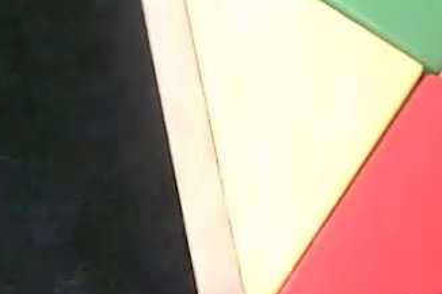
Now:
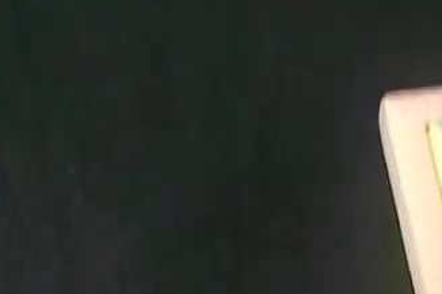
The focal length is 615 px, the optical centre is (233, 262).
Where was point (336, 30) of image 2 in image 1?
out of view
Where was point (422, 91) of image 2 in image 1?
out of view
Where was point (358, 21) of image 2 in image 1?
out of view
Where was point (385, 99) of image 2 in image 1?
out of view
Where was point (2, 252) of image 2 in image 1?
out of view
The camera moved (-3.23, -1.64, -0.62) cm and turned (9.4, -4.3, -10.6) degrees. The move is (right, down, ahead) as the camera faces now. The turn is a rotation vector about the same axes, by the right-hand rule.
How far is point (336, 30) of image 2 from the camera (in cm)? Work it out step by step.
Match in image 1: out of view, so can't triangulate
Estimated depth ≈ 17.9 cm
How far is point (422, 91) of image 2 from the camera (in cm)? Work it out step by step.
Match in image 1: out of view, so can't triangulate
Estimated depth ≈ 17.1 cm
